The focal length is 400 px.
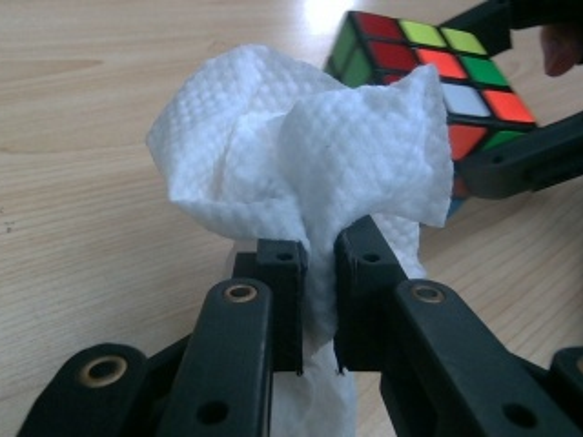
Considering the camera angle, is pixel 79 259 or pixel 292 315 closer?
pixel 292 315

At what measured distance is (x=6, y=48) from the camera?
18.9 cm

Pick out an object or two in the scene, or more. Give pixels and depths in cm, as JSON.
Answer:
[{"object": "embossed dimpled texture", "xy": [306, 144], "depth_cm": 8.7}]

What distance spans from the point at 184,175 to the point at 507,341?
0.156 meters

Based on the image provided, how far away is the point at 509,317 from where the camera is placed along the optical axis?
0.594ft

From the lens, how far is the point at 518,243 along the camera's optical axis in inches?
8.40

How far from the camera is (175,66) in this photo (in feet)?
0.717

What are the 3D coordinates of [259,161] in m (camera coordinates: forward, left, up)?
(0.092, 0.007, 0.013)

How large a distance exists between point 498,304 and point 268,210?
14.4 cm

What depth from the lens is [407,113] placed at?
0.284 ft

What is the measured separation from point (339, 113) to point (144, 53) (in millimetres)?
175

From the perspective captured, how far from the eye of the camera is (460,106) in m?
0.125

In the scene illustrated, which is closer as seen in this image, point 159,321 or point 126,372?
point 126,372

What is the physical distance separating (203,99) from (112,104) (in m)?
0.115

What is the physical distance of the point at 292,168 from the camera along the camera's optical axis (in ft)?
0.294

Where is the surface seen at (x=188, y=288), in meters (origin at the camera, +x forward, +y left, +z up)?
(0.144, 0.038, -0.026)

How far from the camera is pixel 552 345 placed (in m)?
0.179

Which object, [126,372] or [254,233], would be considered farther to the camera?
[254,233]
